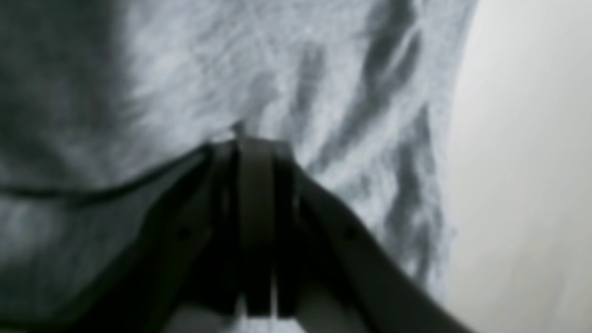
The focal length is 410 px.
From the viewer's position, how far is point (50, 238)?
0.291ft

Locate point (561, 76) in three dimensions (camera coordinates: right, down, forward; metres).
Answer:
(0.129, -0.044, 0.215)

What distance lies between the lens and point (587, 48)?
8.91 inches

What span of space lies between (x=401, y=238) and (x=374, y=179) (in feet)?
0.101

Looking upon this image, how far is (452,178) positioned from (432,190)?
14 millimetres

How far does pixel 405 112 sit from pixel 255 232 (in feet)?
0.266

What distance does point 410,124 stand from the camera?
0.507 ft

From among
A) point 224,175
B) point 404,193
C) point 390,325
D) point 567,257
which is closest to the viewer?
point 390,325

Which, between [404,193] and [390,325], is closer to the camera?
[390,325]

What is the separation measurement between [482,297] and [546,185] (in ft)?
0.226

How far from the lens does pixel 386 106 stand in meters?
0.144

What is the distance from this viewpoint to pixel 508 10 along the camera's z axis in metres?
0.181

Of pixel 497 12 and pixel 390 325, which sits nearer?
pixel 390 325

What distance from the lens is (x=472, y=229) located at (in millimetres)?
191

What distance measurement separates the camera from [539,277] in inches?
9.43

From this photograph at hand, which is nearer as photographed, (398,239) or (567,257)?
(398,239)

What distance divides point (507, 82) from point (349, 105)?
0.306ft

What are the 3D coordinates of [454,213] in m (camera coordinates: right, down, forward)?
(0.068, 0.021, 0.181)

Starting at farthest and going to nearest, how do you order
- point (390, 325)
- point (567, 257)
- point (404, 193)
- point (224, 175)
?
point (567, 257) → point (404, 193) → point (224, 175) → point (390, 325)

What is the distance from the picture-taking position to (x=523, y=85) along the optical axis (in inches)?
7.72

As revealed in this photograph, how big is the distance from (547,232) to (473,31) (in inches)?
5.14

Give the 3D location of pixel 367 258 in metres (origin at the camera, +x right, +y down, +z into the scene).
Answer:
(0.013, 0.017, 0.076)

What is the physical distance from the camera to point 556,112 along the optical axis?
218mm
